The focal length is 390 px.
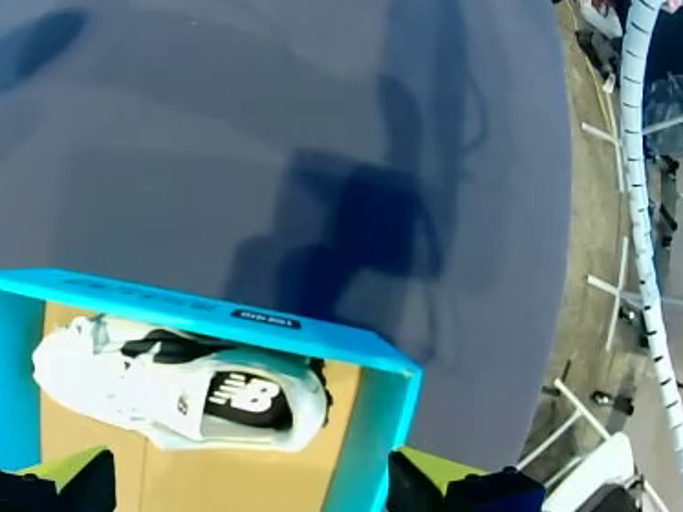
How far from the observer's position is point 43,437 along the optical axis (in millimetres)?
322

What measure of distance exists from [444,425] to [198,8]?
56.3 centimetres

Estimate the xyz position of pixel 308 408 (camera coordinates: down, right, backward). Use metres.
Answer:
(0.112, -0.022, -0.269)

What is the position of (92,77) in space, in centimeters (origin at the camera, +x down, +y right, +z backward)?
(-22.8, -27.8, -35.8)

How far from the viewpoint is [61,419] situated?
1.076 feet

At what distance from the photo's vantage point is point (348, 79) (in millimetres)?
398

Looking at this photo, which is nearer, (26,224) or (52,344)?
(52,344)

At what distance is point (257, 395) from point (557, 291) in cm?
36.9

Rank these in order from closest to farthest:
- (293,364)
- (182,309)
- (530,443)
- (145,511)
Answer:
1. (182,309)
2. (293,364)
3. (145,511)
4. (530,443)

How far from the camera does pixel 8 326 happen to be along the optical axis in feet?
0.874

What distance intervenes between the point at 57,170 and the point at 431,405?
49.6 cm

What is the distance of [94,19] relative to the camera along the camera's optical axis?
14.20 inches

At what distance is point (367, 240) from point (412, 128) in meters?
0.136

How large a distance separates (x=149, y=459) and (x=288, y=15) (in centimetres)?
53.7

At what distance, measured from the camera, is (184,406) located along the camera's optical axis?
0.824 ft

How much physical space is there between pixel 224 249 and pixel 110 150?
0.568 ft

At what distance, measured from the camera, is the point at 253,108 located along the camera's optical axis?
382 millimetres

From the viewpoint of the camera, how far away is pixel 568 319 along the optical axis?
50.83 inches

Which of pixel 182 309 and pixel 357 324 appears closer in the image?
pixel 182 309

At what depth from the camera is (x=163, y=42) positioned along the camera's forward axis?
0.372 metres

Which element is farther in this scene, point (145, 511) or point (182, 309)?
point (145, 511)

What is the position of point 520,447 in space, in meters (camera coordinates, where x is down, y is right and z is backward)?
(0.225, 0.241, -0.411)

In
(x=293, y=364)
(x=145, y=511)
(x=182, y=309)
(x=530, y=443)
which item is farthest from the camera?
(x=530, y=443)
